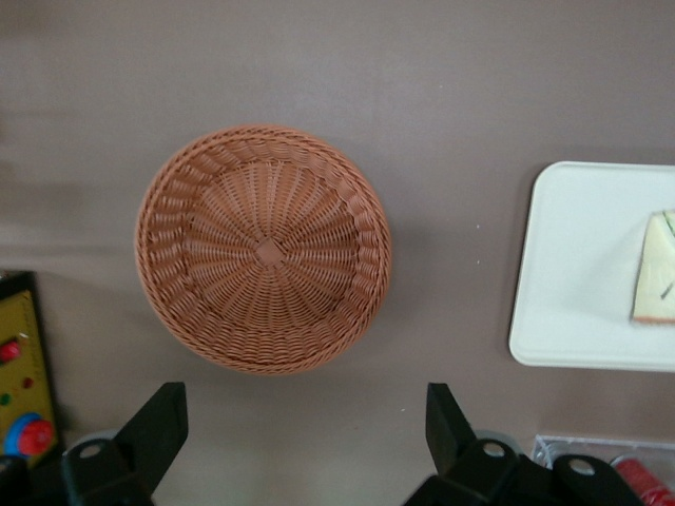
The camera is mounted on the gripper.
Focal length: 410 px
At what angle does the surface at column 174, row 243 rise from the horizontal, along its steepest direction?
Approximately 54 degrees
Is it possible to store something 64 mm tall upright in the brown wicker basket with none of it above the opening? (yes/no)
No
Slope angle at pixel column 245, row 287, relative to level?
Approximately 4 degrees
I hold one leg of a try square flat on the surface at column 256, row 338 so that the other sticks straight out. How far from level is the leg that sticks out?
Approximately 32 degrees
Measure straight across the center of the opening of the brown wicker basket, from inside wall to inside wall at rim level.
Approximately 274 mm
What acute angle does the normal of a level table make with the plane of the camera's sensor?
Approximately 76 degrees
